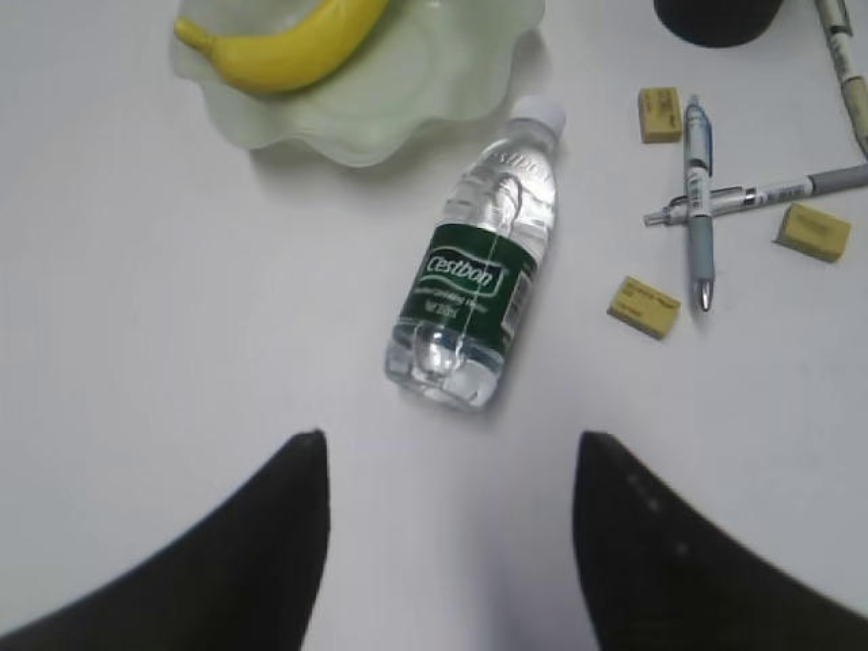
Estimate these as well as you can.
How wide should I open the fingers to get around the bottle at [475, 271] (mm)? ~57 millimetres
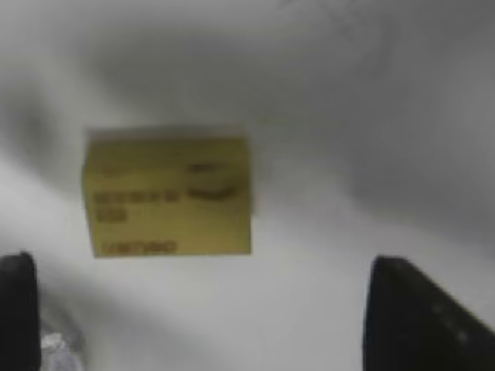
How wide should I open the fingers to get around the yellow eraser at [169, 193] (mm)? ~33 millimetres
